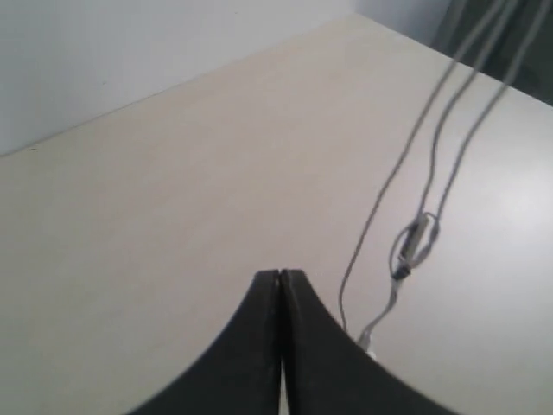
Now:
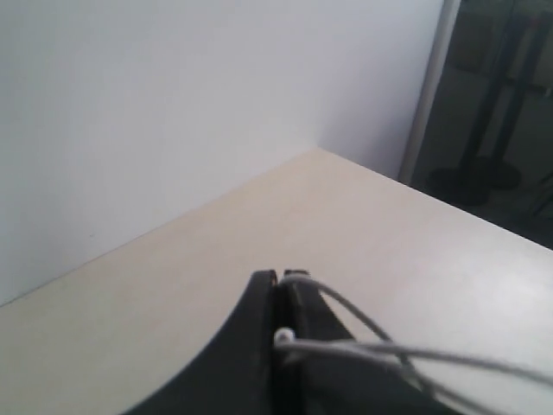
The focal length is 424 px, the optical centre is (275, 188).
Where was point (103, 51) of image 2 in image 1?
out of view
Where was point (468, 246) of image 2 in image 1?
[535, 129]
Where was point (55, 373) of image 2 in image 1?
[82, 228]
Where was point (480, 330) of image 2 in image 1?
[552, 214]
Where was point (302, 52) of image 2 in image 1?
out of view
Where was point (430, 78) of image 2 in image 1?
out of view
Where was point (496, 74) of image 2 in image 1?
out of view
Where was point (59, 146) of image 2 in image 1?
out of view
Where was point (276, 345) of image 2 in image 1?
on the gripper
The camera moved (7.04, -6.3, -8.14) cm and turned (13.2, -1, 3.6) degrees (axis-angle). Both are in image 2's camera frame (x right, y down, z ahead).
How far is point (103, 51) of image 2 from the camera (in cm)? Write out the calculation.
In image 1: out of view, so can't triangulate
Depth ~ 50.5 cm
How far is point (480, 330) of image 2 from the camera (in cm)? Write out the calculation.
In image 1: (552, 214)
Lens distortion: small
Without the rotation = (552, 214) rotated by (-13.2, 1, -3.6) degrees = (578, 297)
Disparity in x = 578 - 480 = 98 px
Pixels from centre = 578 - 275 = 303 px
Depth = (focal length * move right - pixels from centre * move ahead) / disparity = (424 * 7.04 - 303 * (-8.14)) / 98 = (2984.96 - (-2466.42)) / 98 = 5451.38 / 98 = 55.6 cm
